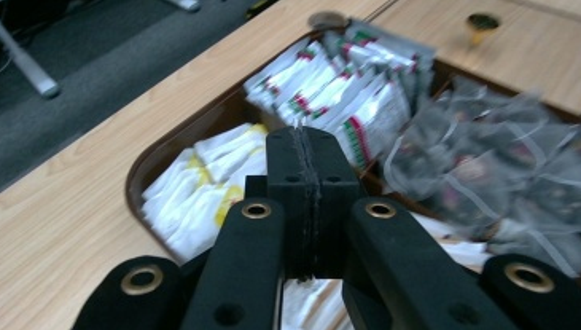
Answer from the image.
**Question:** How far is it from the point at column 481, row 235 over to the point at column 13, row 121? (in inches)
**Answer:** around 67.5 in

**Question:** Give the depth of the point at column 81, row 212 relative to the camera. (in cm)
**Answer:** around 28.9 cm

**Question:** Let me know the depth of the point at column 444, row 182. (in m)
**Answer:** around 0.216 m

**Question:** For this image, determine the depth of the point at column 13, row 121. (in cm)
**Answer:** around 136.0 cm

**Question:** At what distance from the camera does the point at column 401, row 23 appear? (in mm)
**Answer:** around 433 mm

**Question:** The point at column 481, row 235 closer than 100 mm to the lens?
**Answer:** no

